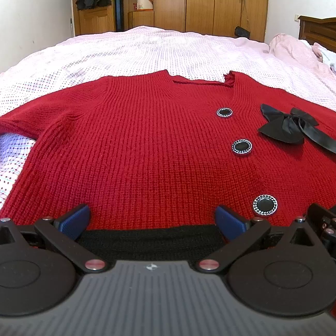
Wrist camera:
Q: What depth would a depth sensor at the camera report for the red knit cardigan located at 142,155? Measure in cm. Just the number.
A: 18.3
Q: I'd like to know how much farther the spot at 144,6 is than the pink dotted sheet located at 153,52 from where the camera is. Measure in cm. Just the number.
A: 162.9
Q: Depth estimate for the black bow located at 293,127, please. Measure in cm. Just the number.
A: 23.0
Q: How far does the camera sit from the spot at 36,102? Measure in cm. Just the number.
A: 23.4
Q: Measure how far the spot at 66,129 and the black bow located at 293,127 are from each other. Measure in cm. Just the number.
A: 29.4
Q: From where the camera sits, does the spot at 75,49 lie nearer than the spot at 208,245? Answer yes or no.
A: no
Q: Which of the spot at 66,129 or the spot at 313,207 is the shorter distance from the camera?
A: spot at 313,207
